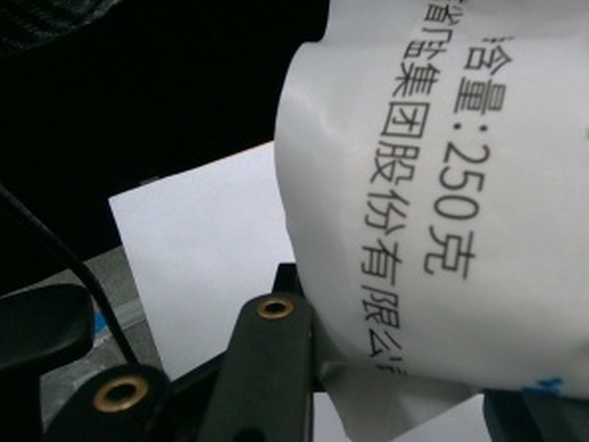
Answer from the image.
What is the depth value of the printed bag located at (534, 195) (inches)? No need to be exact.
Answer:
2 in.
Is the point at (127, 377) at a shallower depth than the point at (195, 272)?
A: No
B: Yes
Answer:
B
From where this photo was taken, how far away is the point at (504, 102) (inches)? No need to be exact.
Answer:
2 in.
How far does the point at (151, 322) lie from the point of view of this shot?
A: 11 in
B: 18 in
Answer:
A
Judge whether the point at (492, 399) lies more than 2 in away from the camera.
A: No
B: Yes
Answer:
B
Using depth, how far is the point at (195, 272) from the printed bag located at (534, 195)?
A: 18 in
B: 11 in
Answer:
B
